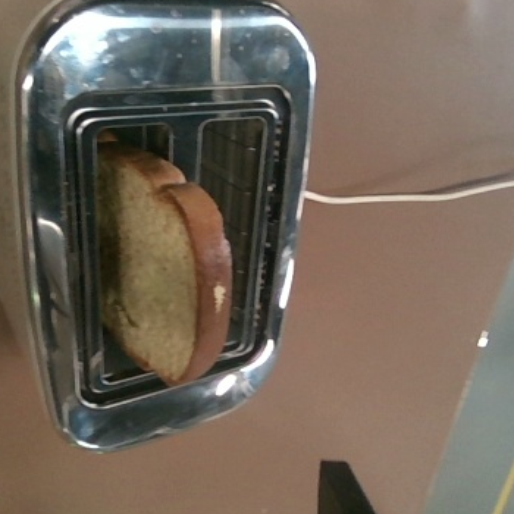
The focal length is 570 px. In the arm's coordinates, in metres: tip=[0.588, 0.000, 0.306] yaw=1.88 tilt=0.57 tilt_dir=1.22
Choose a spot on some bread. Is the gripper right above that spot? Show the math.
Bread: at (166, 269)
Where the gripper would land: (43, 286)
Offset right in the picture ≈ 0.049 m
Offset up in the picture ≈ 0.012 m
Picture right, in the arm's axes = (cos(yaw), sin(yaw)) = (cos(1.88), sin(1.88)) = (-0.304, 0.953)
Picture up, in the arm's axes = (-sin(yaw), cos(yaw)) = (-0.953, -0.304)
Move = offset right × picture right + offset up × picture up = 0.049 × (-0.304, 0.953) + 0.012 × (-0.953, -0.304) = (-0.026, 0.043) m
Target = tip + move = (0.588, 0.000) + (-0.026, 0.043) = (0.562, 0.043) m
Length of the move = √((-0.026)² + 0.043²) = 0.050 m
Lined up (within 0.02 m)? 0.050 ≥ 0.02, so no
